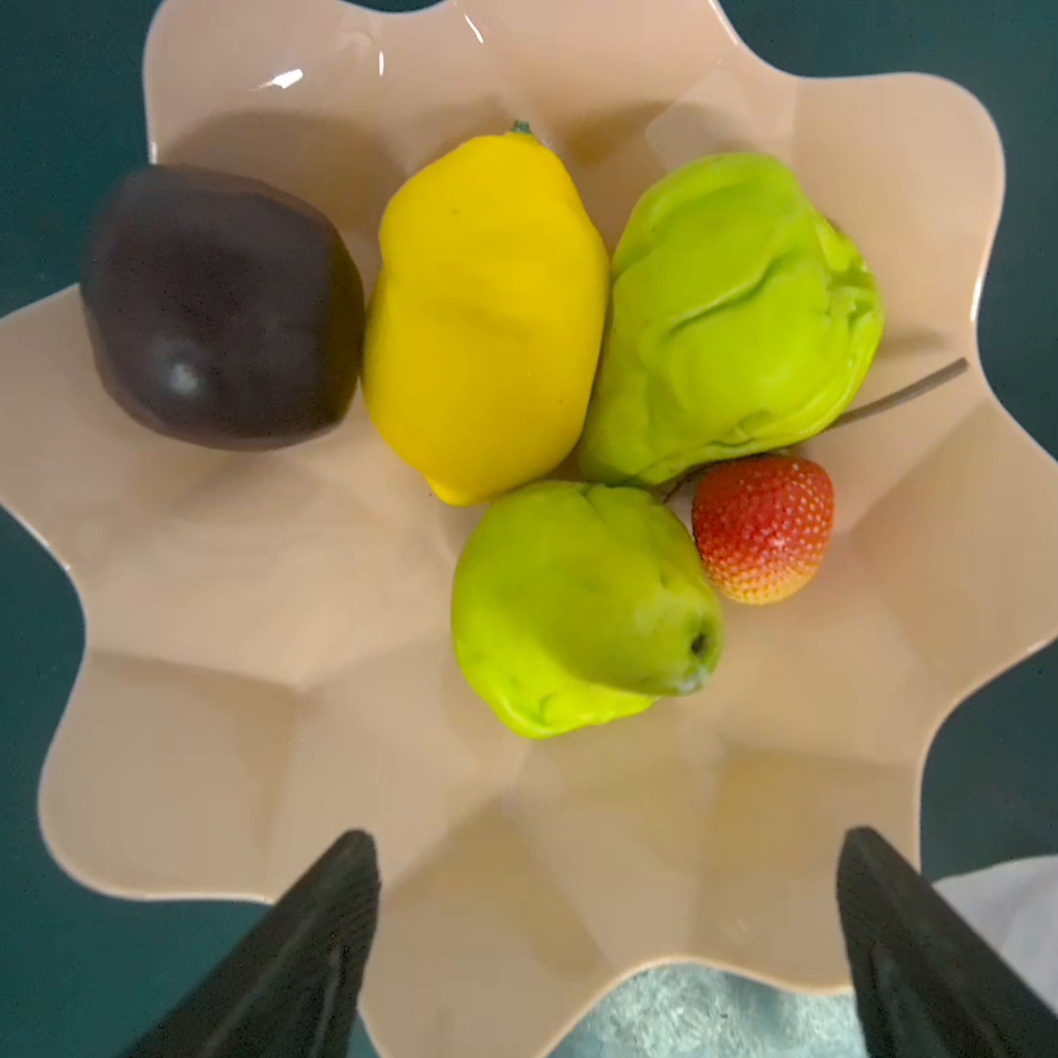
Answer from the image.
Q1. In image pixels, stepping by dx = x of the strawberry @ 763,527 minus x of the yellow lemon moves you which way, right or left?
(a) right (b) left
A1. a

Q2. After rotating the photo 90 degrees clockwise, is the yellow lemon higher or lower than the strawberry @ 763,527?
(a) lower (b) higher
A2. b

